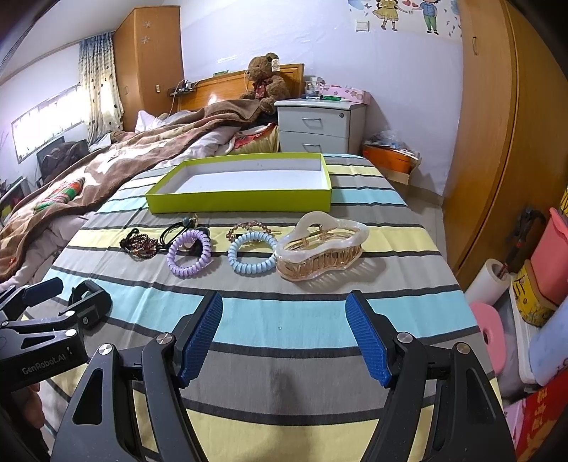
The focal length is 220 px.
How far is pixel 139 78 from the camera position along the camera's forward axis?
4.377 feet

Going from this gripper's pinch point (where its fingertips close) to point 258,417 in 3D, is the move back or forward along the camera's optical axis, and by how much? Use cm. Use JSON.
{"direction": "back", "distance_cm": 2.4}

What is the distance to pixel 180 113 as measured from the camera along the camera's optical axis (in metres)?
1.655

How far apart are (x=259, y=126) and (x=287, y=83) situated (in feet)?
1.454

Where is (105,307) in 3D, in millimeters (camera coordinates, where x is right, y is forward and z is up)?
(-182, 161, -71)

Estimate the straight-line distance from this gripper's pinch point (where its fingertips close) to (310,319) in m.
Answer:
0.049

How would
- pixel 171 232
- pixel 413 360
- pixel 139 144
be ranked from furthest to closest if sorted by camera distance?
pixel 139 144 > pixel 171 232 > pixel 413 360

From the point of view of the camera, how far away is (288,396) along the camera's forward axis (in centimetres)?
11.7

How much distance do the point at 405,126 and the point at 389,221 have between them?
4.076ft

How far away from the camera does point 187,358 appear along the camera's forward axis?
0.066 meters

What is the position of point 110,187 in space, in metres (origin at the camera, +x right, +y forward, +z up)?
(-0.566, 0.543, 0.170)

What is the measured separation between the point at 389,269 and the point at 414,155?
122.1 centimetres

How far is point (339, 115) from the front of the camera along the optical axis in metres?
0.873

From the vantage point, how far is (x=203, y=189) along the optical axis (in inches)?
13.64

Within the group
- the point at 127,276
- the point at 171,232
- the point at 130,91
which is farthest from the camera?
the point at 130,91

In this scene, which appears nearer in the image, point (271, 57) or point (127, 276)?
point (127, 276)

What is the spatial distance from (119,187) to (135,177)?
0.168 m

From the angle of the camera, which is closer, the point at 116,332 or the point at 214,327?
the point at 214,327

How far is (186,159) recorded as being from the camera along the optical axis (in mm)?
699

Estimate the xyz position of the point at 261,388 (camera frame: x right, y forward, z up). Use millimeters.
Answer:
(-14, 122, -101)

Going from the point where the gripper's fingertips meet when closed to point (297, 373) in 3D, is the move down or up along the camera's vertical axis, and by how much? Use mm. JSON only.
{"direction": "down", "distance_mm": 56}

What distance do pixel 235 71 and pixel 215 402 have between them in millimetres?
2043

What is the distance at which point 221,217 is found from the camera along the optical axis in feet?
0.925

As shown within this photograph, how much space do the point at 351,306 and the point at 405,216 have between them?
218mm

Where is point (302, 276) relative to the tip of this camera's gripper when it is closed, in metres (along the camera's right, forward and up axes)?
(0.017, 0.065, 0.003)

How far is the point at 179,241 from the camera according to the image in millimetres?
219

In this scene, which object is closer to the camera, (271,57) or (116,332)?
(116,332)
